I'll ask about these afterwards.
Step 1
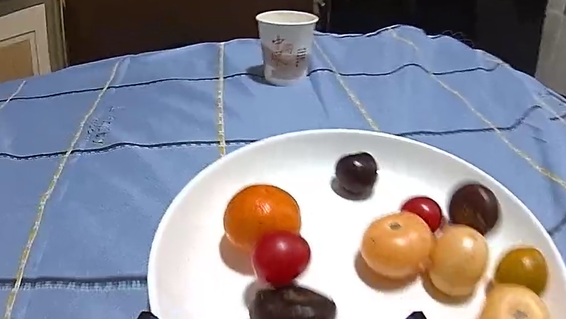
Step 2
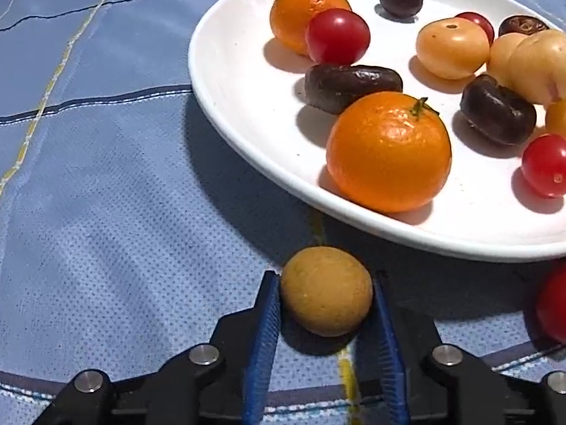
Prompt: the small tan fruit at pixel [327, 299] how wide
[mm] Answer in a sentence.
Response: In reality, the small tan fruit at pixel [327, 299] is 29 mm wide.

